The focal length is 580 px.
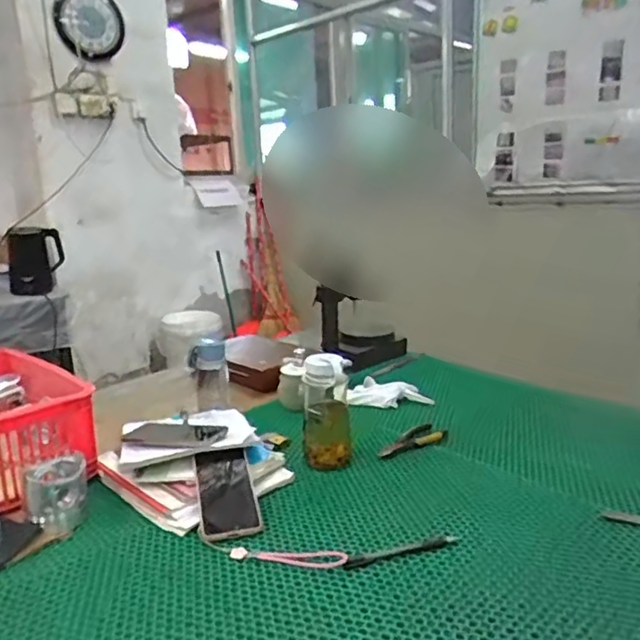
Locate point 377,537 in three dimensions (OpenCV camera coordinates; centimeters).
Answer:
(7.4, 28.0, 75.1)

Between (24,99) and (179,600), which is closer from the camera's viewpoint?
(179,600)

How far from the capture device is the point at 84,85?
237.3cm

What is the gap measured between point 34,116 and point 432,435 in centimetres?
204.9

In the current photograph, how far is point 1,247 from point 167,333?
785 millimetres

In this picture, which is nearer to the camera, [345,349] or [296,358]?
[296,358]

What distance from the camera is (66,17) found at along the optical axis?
224.9cm

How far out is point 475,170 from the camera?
227.2 centimetres

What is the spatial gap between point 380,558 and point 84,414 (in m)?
0.490

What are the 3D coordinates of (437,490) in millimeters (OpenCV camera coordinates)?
(172, 249, 852)

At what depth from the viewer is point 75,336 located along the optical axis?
2366mm

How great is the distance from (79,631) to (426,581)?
0.379m

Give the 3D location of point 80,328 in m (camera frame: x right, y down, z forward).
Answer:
(-0.967, 0.035, 2.360)

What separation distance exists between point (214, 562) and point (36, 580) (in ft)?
0.694

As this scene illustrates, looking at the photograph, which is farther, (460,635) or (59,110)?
(59,110)

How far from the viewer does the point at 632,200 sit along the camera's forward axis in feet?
7.006

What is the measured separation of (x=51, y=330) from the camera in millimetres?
2294

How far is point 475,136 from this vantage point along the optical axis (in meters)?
2.289

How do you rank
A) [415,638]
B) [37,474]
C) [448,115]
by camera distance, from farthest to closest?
[448,115], [37,474], [415,638]

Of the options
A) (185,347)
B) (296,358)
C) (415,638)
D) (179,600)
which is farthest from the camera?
(185,347)

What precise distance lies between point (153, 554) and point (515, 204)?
2.063 m

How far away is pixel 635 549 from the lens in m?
0.707

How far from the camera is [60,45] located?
225.4 centimetres
